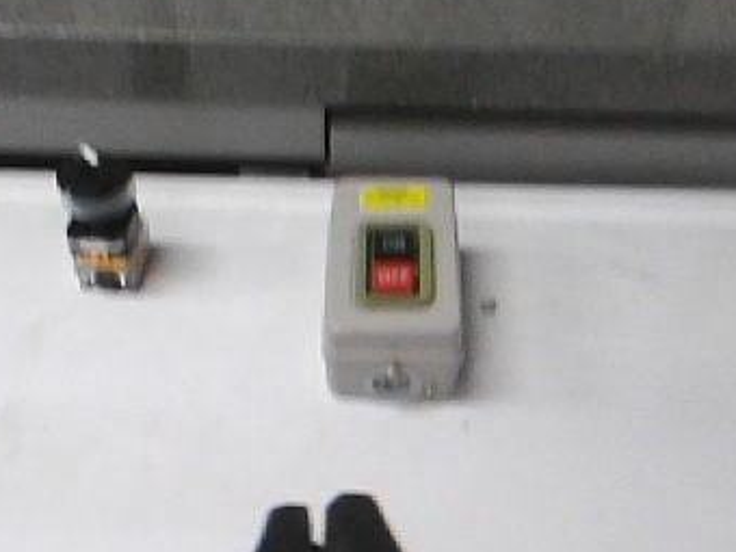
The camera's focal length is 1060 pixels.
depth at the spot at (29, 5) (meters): 0.521
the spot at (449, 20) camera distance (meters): 0.516
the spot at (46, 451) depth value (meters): 0.447
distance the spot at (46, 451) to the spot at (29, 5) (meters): 0.223
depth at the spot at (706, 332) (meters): 0.500
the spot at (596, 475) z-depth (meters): 0.443
